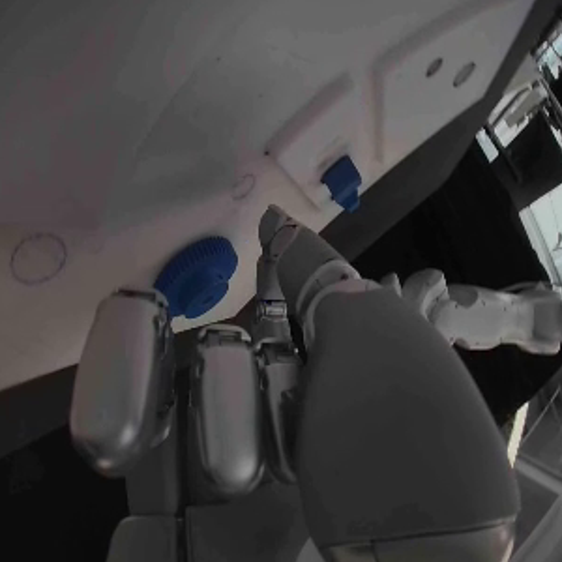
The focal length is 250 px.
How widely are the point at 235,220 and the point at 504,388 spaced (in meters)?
1.55

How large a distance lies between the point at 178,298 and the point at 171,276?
0.02 metres

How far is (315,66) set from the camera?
96mm

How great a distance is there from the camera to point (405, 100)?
0.14 metres

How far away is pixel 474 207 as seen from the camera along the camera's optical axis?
1.07 metres

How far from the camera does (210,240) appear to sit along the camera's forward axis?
5.96 inches

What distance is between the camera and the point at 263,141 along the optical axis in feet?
0.39

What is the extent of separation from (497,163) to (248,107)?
66.57 inches

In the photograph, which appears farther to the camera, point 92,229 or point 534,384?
point 534,384

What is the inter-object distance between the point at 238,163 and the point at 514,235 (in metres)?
1.55

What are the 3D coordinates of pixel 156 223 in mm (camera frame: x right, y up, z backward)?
(-60, 23, -114)

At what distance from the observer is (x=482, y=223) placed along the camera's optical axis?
41.61 inches

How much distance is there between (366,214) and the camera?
14.05 inches

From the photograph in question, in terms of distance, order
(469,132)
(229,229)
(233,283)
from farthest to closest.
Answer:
(469,132) → (233,283) → (229,229)

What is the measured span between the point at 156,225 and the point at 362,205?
0.843ft

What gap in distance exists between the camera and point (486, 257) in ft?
3.42

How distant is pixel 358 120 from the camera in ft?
0.43

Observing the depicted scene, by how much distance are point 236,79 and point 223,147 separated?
2.7 centimetres

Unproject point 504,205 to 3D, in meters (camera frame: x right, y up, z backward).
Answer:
(1.197, 0.388, -1.019)

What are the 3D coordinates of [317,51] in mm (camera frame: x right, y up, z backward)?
(12, 76, -89)

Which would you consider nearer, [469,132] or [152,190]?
[152,190]

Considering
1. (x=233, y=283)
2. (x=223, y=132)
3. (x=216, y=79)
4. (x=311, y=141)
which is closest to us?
(x=216, y=79)

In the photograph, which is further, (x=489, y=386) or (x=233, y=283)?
(x=489, y=386)
